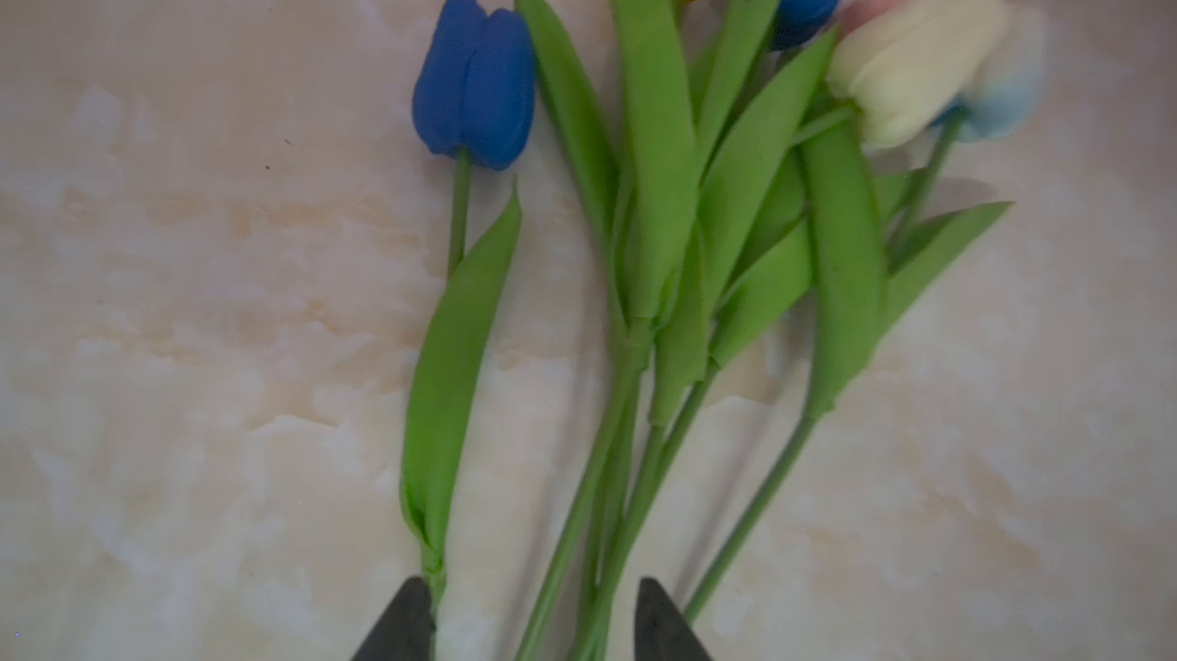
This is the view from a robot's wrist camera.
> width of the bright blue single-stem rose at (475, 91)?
around 32 mm
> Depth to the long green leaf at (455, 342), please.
around 151 mm
